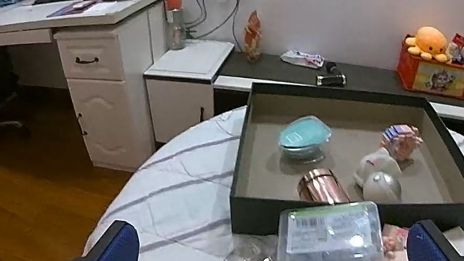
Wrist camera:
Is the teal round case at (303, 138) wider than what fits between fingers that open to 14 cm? no
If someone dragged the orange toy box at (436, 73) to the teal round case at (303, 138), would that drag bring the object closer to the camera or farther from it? closer
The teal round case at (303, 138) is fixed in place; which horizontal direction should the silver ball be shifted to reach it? left
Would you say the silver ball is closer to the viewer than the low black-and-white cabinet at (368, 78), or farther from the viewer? closer
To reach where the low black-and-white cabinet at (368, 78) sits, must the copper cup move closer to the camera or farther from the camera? farther
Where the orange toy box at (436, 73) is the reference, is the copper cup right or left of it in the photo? left
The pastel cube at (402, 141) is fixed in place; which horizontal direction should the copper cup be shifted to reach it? right
